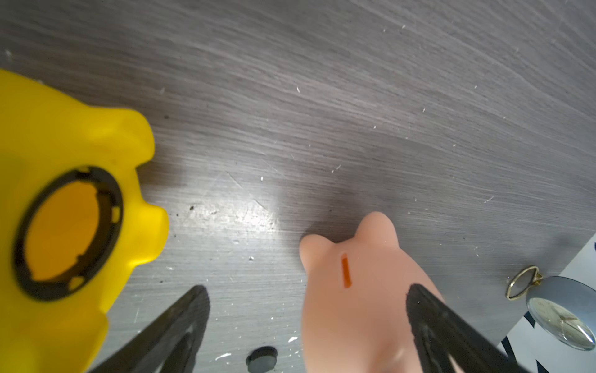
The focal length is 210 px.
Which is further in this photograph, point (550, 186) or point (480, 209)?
point (550, 186)

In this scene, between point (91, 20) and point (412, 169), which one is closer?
point (91, 20)

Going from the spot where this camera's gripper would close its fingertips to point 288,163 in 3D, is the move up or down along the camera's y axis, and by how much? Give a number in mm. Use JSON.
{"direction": "up", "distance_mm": 62}

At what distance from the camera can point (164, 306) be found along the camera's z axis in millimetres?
173

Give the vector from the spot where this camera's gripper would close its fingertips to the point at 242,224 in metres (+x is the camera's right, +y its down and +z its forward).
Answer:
(-0.048, -0.018, 0.068)

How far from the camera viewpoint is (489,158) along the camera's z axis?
0.697ft

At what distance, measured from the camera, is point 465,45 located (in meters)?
0.155

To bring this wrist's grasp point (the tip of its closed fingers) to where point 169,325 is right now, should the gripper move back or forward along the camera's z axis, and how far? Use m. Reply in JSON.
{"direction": "back", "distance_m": 0.024}

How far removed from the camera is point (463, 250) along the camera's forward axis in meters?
0.268

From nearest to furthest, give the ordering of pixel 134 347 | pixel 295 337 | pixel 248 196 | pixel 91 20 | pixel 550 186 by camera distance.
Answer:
pixel 134 347
pixel 91 20
pixel 248 196
pixel 295 337
pixel 550 186

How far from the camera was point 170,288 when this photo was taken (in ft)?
0.551

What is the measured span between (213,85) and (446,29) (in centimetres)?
16.3

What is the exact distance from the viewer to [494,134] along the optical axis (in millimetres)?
201

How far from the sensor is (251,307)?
0.202 m

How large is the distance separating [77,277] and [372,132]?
177 millimetres

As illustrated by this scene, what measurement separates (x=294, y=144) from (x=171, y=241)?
0.112 meters

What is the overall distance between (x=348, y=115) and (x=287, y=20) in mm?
67

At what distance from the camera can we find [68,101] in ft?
0.245

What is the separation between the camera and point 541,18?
6.48 inches

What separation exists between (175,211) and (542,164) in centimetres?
38.3

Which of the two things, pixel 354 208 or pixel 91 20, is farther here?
pixel 354 208

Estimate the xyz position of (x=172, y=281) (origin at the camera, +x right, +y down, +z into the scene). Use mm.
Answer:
(-105, 76, 166)

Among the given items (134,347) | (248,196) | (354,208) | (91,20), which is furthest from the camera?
(354,208)

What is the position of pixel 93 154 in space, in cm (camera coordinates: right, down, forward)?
(-8.2, -0.9, 8.1)

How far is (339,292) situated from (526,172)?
267 mm

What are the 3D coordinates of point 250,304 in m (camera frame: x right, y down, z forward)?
(-0.051, 0.113, 0.201)

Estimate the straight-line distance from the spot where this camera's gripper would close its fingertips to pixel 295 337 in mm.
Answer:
190
